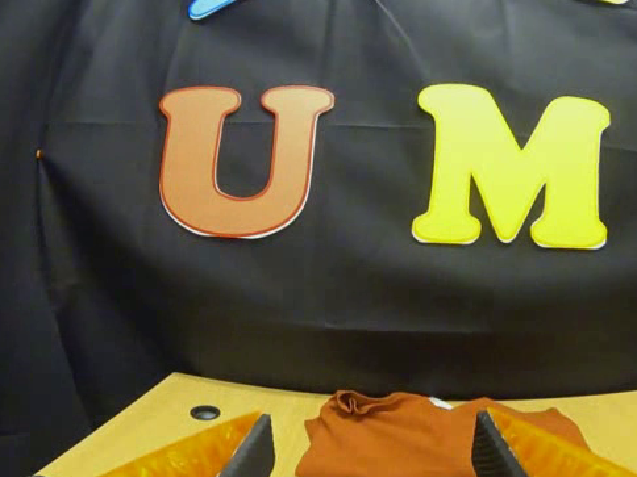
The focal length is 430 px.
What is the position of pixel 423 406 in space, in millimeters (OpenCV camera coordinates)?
(166, 321, 635)

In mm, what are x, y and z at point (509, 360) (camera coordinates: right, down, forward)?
(317, 236, 627)

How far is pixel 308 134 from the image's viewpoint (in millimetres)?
659

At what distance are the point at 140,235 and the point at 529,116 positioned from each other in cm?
70.2

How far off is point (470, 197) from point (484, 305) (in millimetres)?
198

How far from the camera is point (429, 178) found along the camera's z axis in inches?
24.87

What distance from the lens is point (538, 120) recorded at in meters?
0.605

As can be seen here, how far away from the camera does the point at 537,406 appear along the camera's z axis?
0.610 metres

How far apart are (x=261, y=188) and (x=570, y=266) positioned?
20.75 inches

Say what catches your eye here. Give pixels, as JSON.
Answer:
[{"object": "rust-orange garment", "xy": [395, 444]}]

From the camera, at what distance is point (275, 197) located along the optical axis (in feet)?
2.186

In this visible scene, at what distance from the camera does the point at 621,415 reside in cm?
53.7

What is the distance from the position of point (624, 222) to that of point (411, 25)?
0.541 m

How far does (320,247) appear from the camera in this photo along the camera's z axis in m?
0.657

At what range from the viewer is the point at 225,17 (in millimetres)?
680
